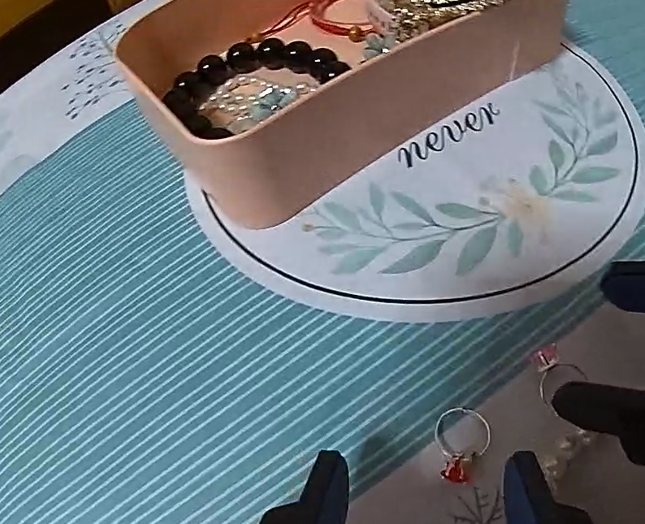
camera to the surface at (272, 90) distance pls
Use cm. 22.4 cm
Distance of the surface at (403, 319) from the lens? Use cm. 15.6 cm
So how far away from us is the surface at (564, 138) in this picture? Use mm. 189 mm
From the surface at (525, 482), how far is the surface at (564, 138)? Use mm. 152 mm
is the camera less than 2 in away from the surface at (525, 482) nope
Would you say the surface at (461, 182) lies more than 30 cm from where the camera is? nope
